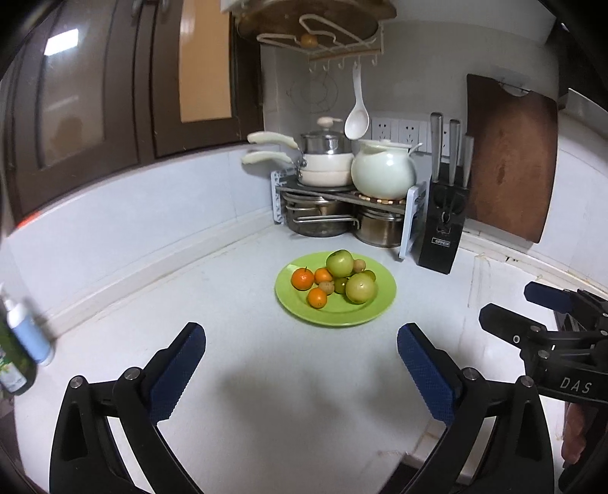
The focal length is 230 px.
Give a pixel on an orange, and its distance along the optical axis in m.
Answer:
(302, 279), 0.411 m

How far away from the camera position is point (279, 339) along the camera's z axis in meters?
0.334

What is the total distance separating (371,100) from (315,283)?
1.821 feet

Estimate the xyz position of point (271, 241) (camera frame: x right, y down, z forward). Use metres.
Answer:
(-0.079, -0.045, 0.624)

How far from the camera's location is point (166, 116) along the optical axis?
424 mm

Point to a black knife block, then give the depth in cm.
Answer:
(443, 224), 42.2 cm

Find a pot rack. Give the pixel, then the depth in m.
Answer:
[342, 198], 0.529 m

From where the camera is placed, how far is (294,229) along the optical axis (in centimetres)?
66.8

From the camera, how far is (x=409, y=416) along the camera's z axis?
0.207m

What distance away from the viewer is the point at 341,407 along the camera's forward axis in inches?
9.16

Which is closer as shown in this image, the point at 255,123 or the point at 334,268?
the point at 334,268

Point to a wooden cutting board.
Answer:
(509,160)

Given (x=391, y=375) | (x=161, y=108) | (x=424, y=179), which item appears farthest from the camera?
(x=424, y=179)

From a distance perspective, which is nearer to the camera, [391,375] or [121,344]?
[391,375]

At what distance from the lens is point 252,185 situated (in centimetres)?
63.2

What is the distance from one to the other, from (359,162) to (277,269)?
0.297 m

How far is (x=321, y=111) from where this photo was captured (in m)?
0.590

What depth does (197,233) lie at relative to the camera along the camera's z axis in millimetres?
547

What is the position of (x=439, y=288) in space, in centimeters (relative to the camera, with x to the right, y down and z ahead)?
(28.0, 6.3, 41.1)

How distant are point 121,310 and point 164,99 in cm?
49.9

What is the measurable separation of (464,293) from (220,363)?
1.525 ft

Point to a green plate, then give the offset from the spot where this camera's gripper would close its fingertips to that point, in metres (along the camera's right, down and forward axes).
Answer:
(374, 310), offset (0.118, 0.049, 0.225)
